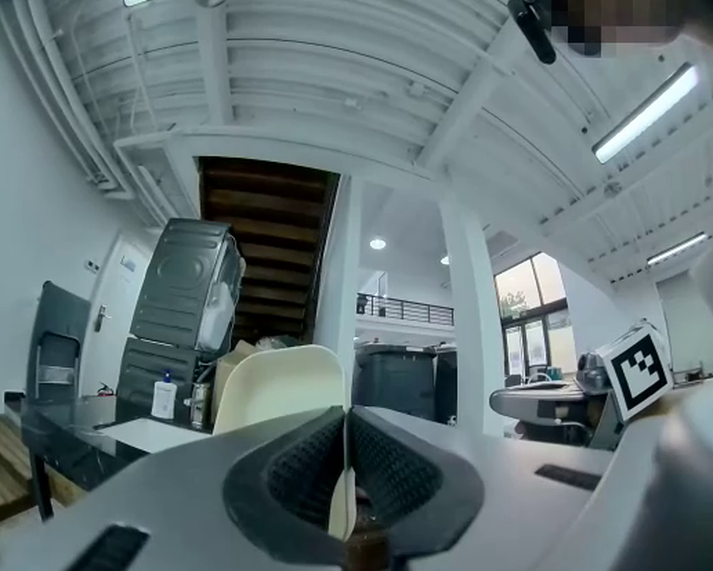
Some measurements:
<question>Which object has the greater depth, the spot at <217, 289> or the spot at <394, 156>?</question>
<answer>spot at <394, 156></answer>
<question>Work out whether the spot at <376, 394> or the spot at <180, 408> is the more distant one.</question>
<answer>spot at <376, 394></answer>
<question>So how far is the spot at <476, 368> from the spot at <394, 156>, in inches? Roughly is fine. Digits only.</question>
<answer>65</answer>
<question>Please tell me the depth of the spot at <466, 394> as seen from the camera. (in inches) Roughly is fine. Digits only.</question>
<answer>46</answer>
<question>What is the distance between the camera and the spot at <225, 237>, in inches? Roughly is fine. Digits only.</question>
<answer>49</answer>
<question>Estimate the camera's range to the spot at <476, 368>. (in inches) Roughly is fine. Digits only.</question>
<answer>45</answer>
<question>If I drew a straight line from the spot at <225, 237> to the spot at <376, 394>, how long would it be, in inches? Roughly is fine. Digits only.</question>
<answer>56</answer>
